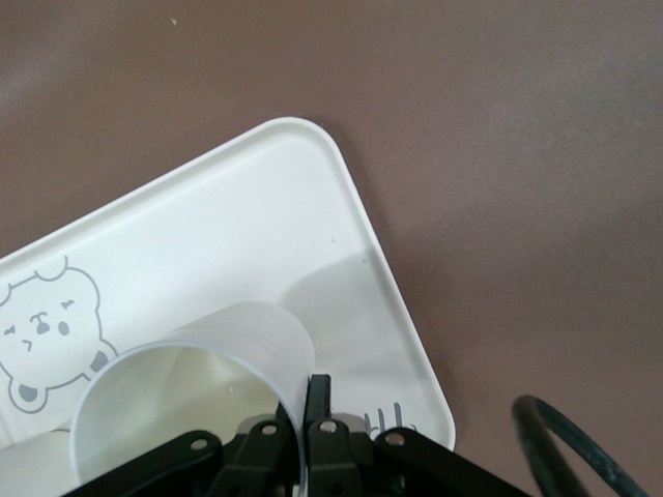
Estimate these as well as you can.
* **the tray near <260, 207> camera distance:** 0.241 meters
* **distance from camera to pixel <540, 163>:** 0.216 meters
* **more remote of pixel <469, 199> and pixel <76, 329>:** pixel <76, 329>
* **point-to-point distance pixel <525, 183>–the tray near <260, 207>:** 0.151 meters
